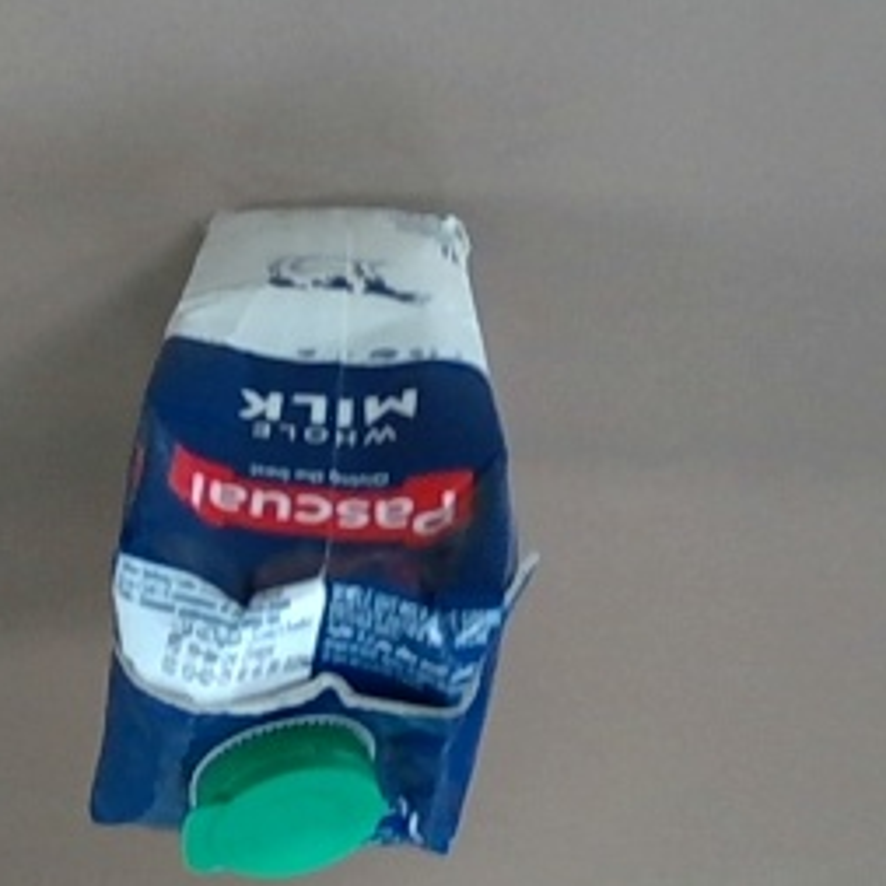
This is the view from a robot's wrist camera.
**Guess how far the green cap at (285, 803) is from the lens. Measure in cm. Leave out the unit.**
22.8

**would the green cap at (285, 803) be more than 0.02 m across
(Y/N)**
Y

